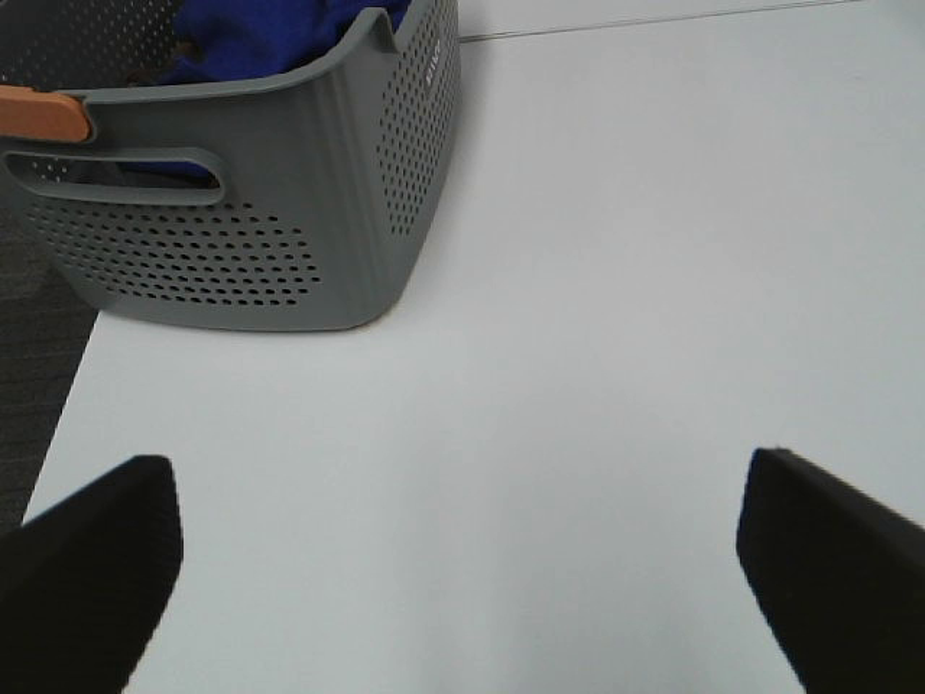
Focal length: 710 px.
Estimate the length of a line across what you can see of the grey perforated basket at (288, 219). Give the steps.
Actual size ≈ 28.6 cm
Edges: (49, 252), (453, 144)
Apparent size = √((453 - 49)² + (252 - 144)²) = 418 px
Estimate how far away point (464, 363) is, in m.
0.443
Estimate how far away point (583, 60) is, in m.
0.655
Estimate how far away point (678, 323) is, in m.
0.450
